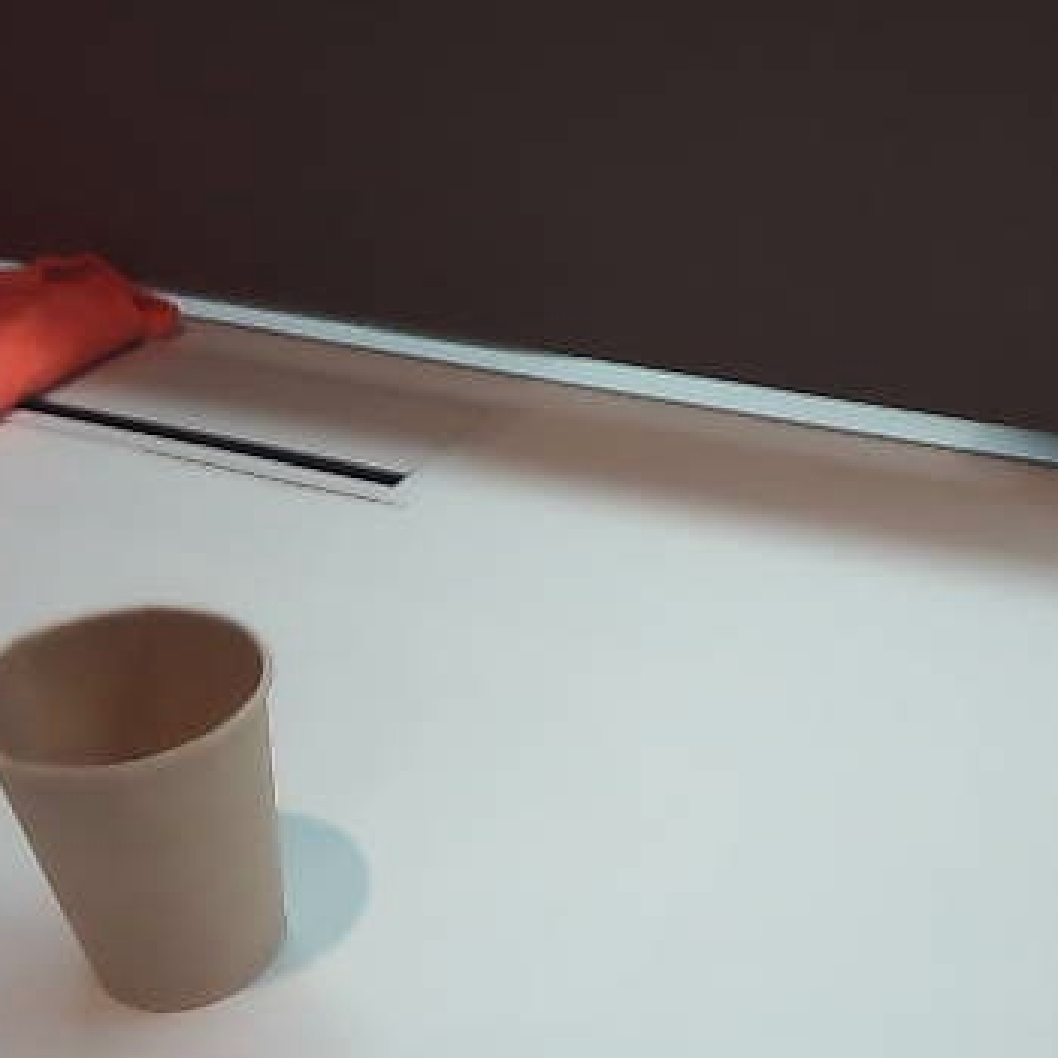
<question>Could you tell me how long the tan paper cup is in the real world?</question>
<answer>107 millimeters end to end.</answer>
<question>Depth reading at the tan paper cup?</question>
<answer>Looks like 384 millimeters.</answer>
